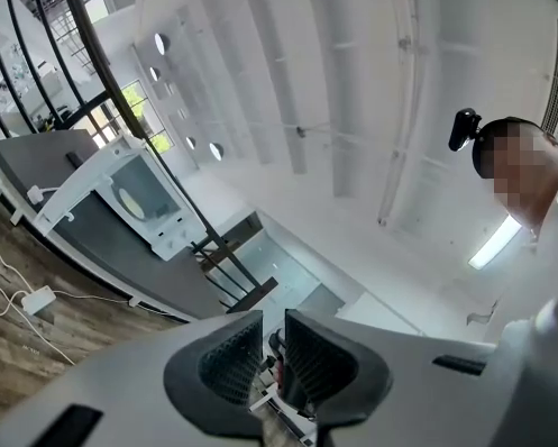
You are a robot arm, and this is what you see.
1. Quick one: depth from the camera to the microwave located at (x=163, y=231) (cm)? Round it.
The microwave located at (x=163, y=231) sits about 64 centimeters away.
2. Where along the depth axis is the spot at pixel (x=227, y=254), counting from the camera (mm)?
1789 millimeters.
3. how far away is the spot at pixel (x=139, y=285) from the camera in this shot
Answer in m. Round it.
Somewhere near 0.40 meters.
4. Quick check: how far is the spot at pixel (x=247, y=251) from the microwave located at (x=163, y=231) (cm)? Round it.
Just about 498 centimeters.
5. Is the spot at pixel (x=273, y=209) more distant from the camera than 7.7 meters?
no
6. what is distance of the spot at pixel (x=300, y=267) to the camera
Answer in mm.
It's 4924 millimeters away.
